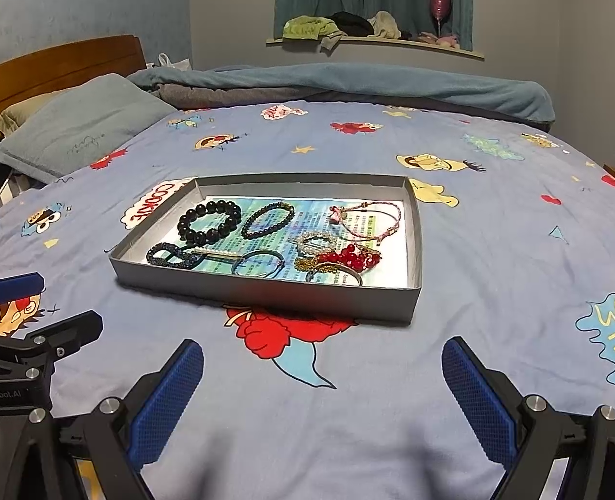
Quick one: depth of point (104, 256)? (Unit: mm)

311 mm

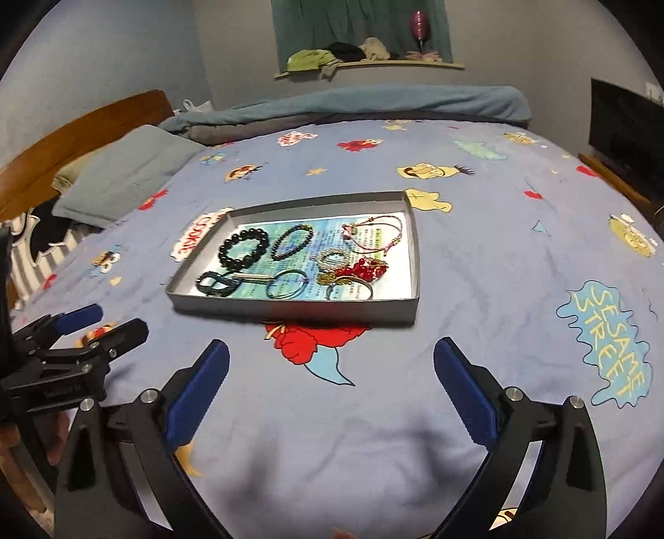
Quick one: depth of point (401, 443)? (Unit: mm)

139 mm

